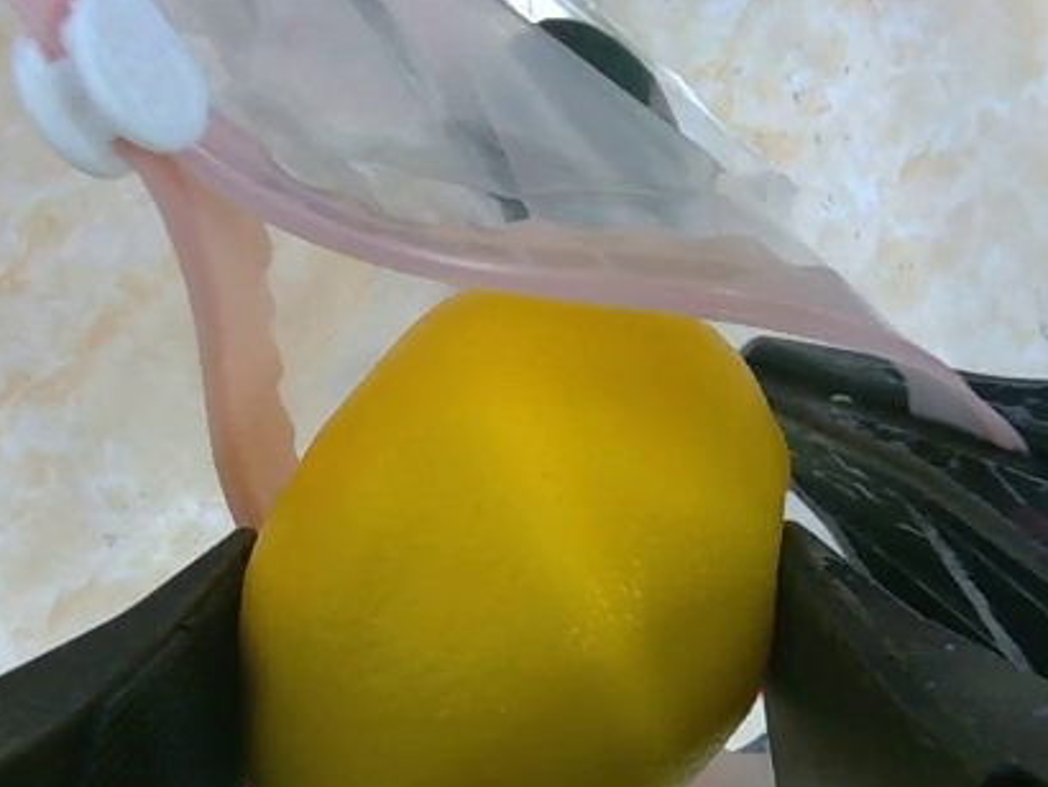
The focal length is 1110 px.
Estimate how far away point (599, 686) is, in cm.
11.2
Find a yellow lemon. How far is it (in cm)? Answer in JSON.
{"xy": [517, 663], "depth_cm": 11.2}
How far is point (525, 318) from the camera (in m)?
0.129
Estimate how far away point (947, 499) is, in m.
0.144
